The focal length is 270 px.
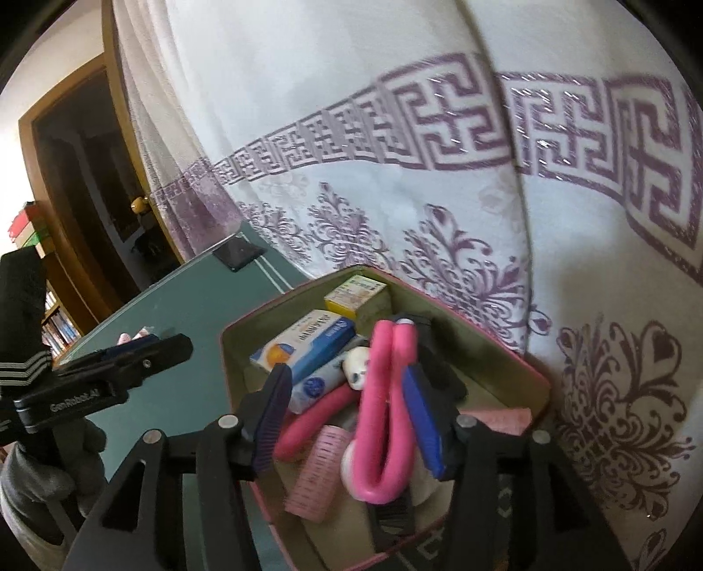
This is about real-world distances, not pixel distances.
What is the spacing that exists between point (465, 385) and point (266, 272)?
372 millimetres

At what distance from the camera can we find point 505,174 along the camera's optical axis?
0.293ft

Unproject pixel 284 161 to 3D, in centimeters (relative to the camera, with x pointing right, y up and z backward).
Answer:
(-6.9, 15.2, -26.3)

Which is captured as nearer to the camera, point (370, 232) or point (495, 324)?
point (495, 324)

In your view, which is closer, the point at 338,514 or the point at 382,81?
the point at 382,81

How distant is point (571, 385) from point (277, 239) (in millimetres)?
469

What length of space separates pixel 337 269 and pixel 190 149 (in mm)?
539

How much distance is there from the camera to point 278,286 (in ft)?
1.36

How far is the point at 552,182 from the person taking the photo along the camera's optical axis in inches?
3.37

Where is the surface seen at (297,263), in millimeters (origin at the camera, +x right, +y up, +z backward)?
(-81, 59, -431)

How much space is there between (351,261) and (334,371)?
151mm

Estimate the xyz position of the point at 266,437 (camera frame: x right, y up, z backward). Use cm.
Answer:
(-2.7, -4.6, -7.9)

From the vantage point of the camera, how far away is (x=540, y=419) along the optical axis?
0.12 m

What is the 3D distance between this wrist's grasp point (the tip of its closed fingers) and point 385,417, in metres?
0.04

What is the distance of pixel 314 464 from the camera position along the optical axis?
154 mm

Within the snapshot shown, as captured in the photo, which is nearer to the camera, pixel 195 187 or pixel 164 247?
pixel 195 187

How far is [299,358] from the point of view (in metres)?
0.21

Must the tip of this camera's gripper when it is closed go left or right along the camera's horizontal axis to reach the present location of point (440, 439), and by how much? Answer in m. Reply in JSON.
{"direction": "right", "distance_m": 0.027}

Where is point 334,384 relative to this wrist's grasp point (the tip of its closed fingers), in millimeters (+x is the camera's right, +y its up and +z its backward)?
(-10, -27, -67)

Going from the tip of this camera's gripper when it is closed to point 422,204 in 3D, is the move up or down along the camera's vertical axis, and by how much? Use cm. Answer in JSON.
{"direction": "up", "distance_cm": 8.9}

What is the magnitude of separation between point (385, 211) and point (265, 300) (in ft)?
0.85

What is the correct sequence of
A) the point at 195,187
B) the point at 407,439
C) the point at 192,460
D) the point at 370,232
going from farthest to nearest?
1. the point at 195,187
2. the point at 370,232
3. the point at 407,439
4. the point at 192,460

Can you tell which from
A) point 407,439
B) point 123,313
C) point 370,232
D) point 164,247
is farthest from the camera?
point 164,247

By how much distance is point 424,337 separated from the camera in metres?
0.21

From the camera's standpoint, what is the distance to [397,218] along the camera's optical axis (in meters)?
0.18

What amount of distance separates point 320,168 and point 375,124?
115mm

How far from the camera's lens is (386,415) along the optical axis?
13.9cm
